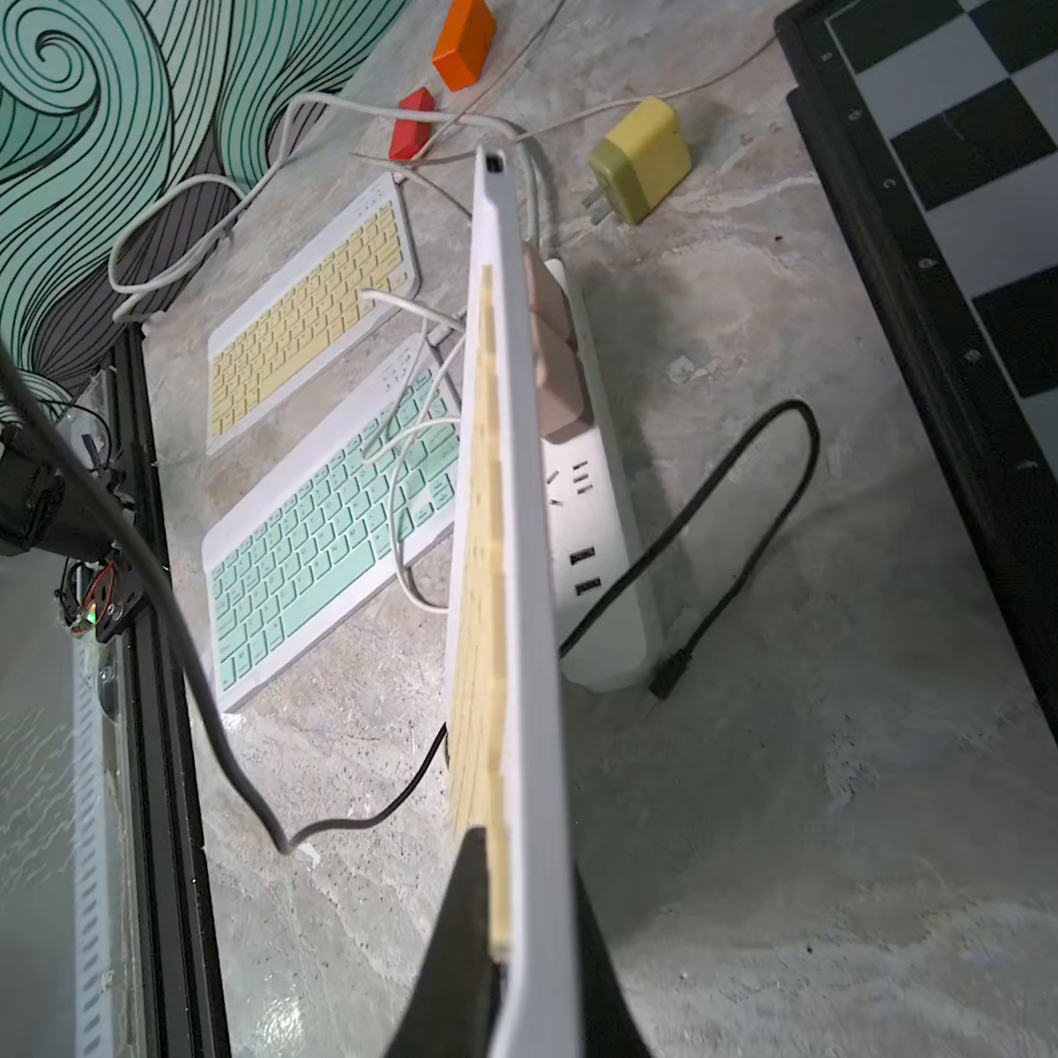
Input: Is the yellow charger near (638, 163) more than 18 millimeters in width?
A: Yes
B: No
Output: A: Yes
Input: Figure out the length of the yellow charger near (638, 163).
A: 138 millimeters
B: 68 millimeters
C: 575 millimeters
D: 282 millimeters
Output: B: 68 millimeters
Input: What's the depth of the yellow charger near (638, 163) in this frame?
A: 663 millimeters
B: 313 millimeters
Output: B: 313 millimeters
